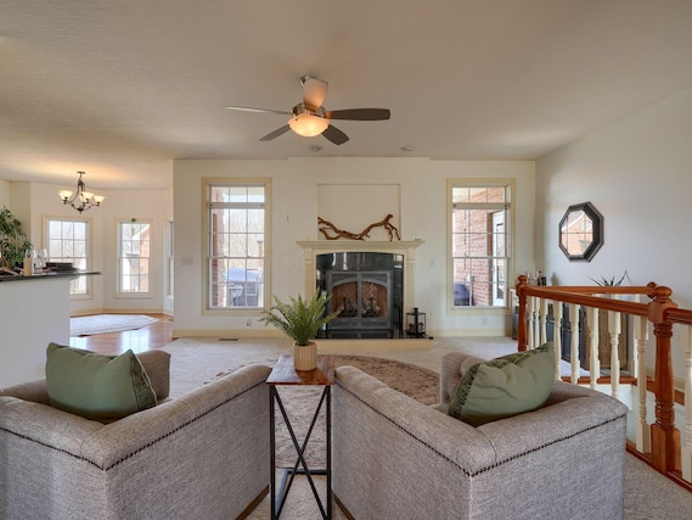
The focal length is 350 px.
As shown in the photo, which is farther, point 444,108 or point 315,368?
point 444,108

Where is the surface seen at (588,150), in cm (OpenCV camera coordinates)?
(296, -134, 444)

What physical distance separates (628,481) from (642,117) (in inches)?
139

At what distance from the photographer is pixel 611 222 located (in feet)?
13.7

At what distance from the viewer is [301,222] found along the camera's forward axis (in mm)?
5184

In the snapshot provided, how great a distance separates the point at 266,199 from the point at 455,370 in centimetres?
414

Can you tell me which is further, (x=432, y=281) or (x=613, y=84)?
(x=432, y=281)

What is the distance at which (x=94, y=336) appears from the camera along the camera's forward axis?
5183 mm

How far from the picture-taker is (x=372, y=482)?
4.39 feet

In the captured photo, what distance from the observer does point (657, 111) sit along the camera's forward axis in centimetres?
356

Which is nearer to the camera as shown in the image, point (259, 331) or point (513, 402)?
point (513, 402)

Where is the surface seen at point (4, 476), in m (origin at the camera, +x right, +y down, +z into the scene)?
(-1.12, 0.71, 1.11)

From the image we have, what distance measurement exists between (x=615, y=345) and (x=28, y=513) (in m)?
3.00

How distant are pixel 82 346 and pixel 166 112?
3.36 metres

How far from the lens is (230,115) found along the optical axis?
143 inches

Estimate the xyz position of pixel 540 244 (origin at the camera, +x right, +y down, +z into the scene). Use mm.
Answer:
(2922, -237, 5434)

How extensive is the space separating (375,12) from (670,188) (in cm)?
328

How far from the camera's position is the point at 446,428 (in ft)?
3.40

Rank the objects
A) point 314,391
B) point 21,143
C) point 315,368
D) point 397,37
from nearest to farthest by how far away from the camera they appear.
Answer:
point 315,368
point 397,37
point 314,391
point 21,143

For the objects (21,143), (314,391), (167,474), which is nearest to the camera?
(167,474)

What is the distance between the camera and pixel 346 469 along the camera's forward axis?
155 centimetres

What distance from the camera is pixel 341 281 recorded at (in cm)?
505

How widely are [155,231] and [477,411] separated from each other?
25.6 ft
